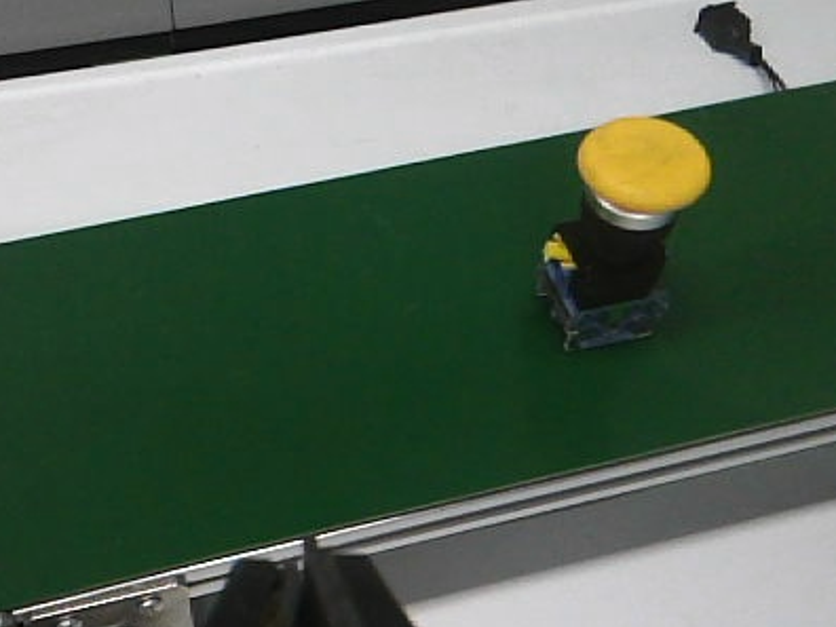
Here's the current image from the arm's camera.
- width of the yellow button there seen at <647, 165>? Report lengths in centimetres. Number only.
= 3.7
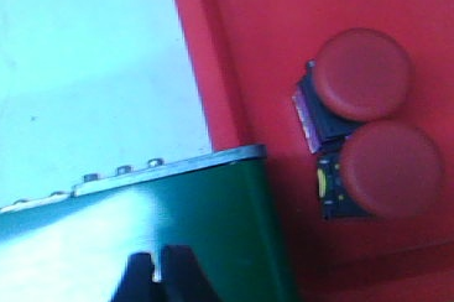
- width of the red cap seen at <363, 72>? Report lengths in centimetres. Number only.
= 3.7
